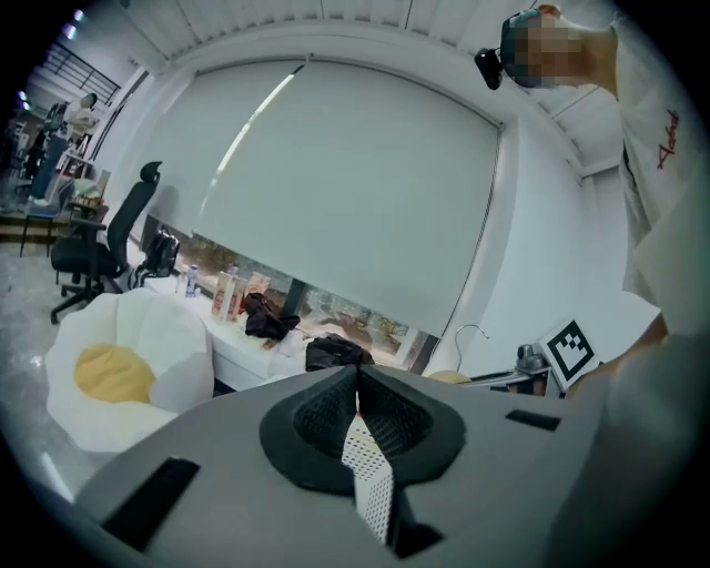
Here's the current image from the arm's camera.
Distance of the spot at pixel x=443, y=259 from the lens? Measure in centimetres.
89.8
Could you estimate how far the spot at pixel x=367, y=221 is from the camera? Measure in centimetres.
86.9
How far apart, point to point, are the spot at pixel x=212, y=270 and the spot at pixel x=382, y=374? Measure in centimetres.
162.7
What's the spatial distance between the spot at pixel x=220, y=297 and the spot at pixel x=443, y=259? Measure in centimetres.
131.1
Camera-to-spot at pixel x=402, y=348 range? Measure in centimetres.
121.5
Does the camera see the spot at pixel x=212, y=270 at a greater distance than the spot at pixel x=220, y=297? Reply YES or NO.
YES
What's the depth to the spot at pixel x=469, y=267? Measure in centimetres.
90.9
